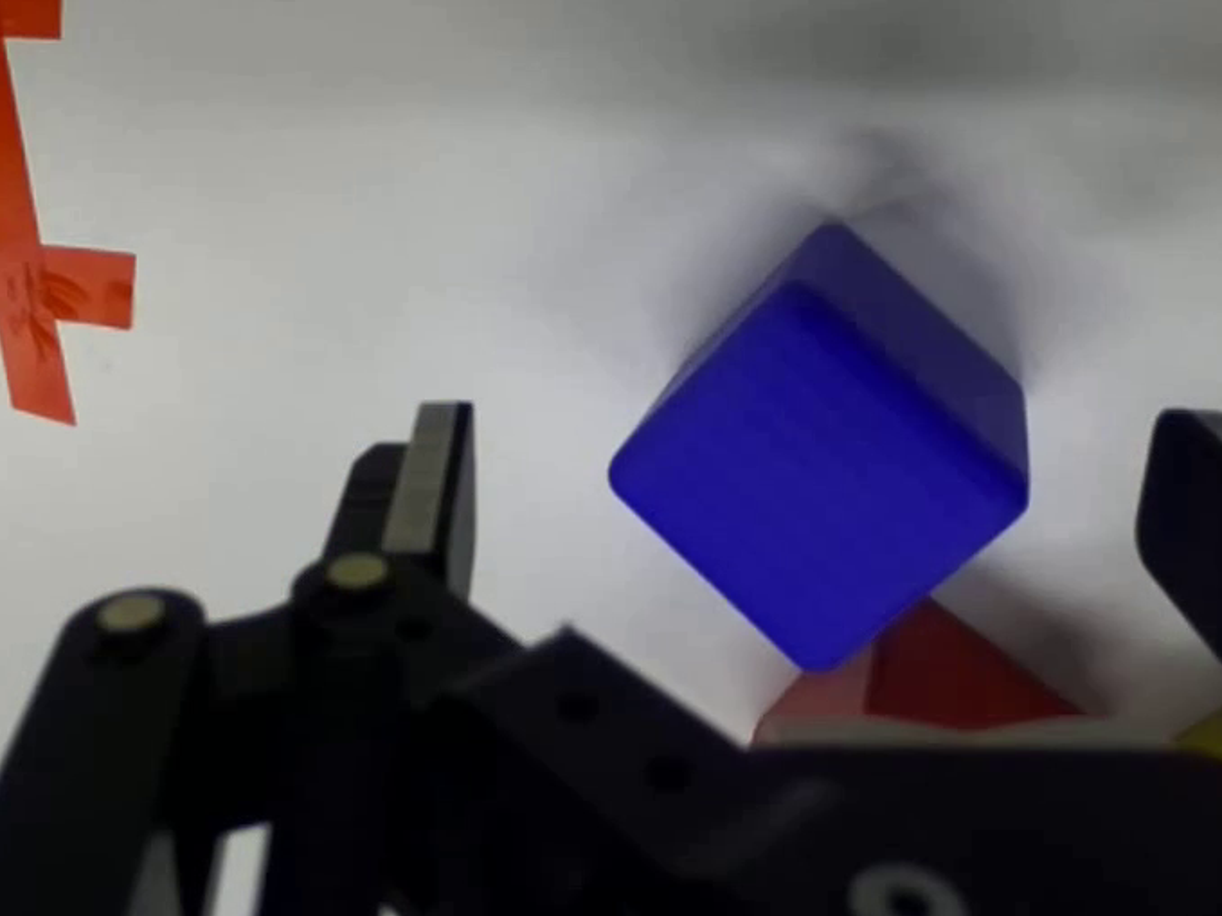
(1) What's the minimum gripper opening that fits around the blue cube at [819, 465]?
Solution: 6.3 centimetres.
